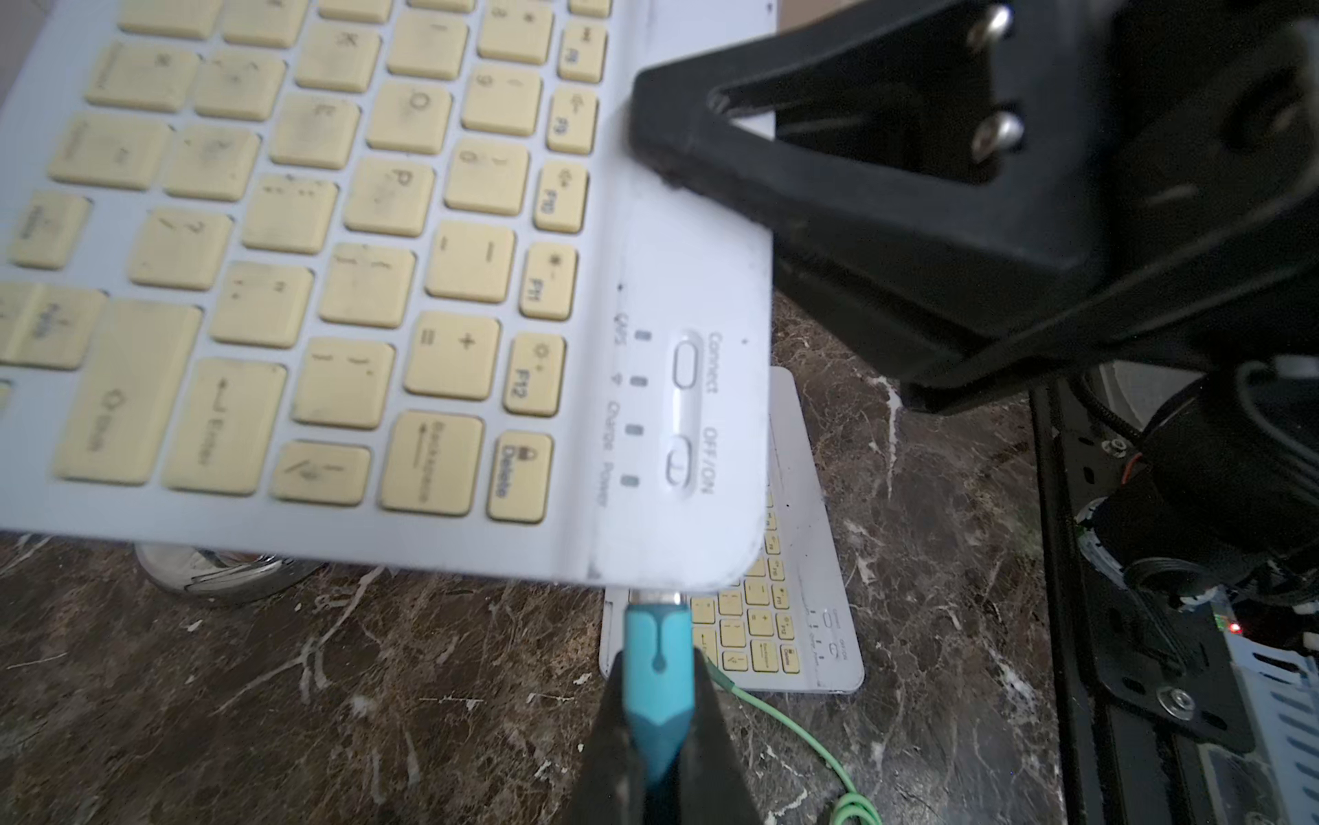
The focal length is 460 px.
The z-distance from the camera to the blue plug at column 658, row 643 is 7.2 centimetres.
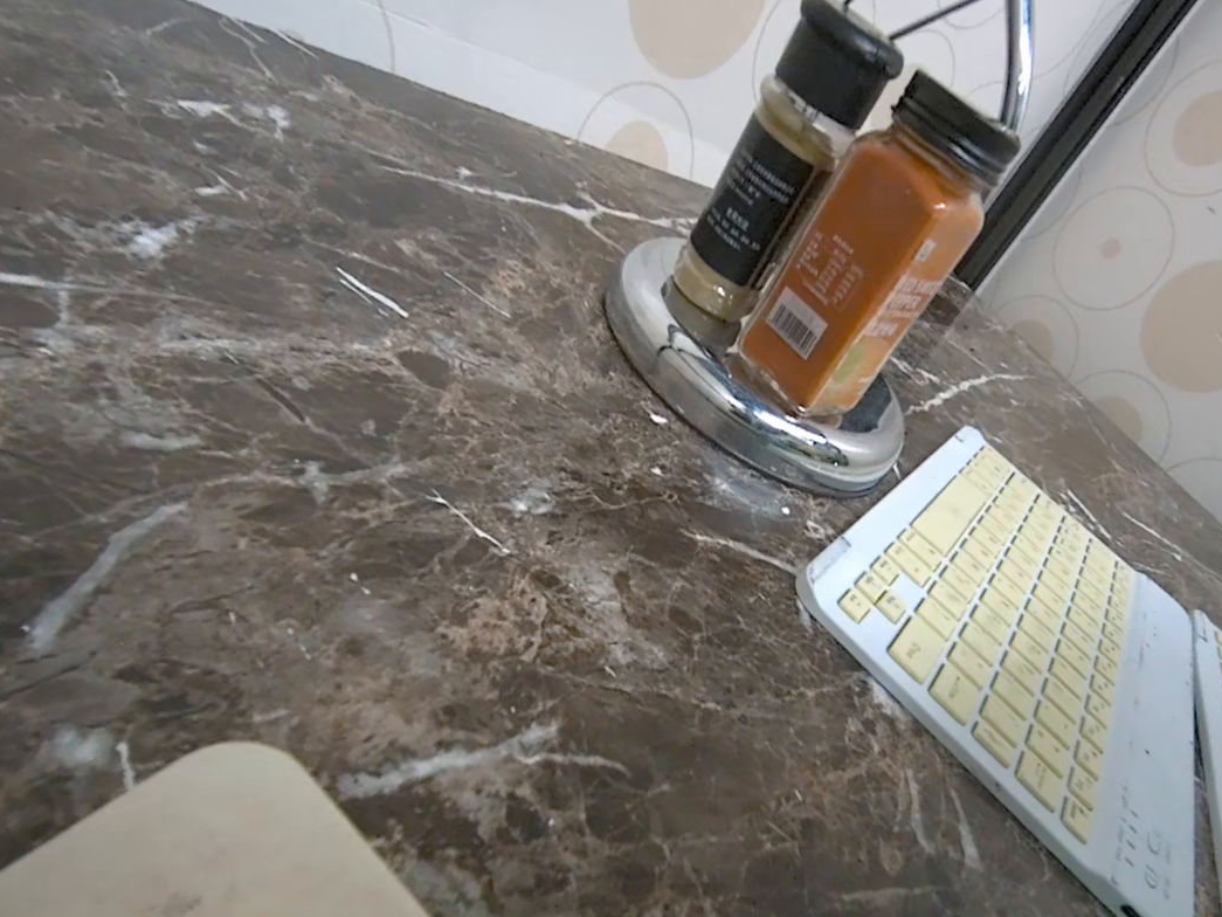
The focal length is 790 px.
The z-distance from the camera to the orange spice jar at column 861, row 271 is 26.6 centimetres.
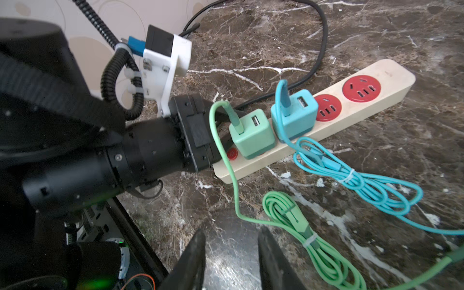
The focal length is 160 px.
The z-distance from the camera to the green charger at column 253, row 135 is 16.7 centimetres.
